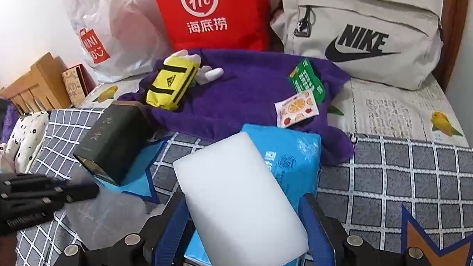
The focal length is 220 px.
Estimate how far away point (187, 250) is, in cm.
16.3
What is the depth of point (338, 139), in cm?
25.6
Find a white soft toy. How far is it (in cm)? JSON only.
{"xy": [206, 73], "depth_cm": 39.2}
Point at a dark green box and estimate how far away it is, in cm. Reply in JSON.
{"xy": [109, 149], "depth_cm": 26.1}
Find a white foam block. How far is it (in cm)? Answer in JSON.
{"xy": [250, 230], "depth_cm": 10.0}
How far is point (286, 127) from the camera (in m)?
0.29
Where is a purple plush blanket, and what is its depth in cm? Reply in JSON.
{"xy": [214, 111], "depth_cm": 35.0}
